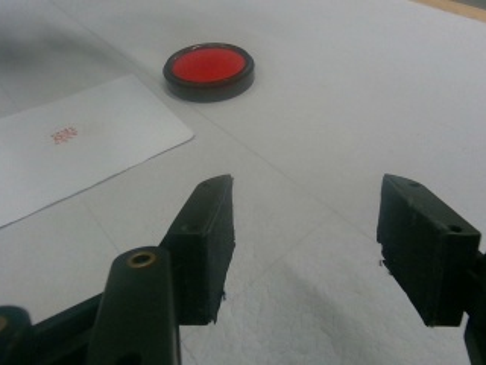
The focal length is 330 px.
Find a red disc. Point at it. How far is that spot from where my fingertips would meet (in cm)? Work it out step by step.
Where the fingertips would meet: pixel (303, 201), depth ≈ 11.2 cm
Red disc: pixel (207, 64), depth ≈ 25.2 cm
Forward = object depth - fingertip depth = 25.2 - 11.2 = 14.0 cm
Right of the fingertips ≈ -6.2 cm
Down from the fingertips ≈ -9.6 cm
Distance = sqrt(forward^2 + right^2 + down^2) = sqrt(14.0^2 + (-6.2)^2 + (-9.6)^2) = 18.1 cm
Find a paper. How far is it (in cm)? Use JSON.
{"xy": [37, 155], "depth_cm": 20.0}
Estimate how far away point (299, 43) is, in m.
0.303
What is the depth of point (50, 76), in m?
0.265
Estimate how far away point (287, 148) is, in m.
0.204
